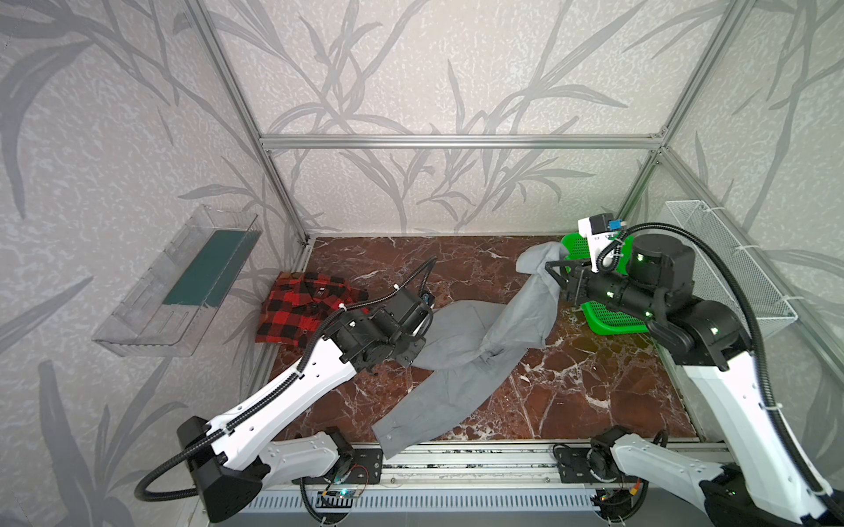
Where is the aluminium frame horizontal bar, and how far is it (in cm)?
(265, 140), 96.4 cm
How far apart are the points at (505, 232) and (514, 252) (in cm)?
12.1
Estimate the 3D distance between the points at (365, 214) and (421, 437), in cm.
78.5
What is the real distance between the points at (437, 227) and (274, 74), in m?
0.691
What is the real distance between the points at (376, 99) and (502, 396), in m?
0.882
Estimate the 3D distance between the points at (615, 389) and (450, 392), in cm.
44.8
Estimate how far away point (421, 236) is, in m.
1.251
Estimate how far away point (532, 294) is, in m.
0.674
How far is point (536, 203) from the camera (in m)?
1.194
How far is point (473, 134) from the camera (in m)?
0.979
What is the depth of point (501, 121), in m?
0.950
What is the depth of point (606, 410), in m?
0.848
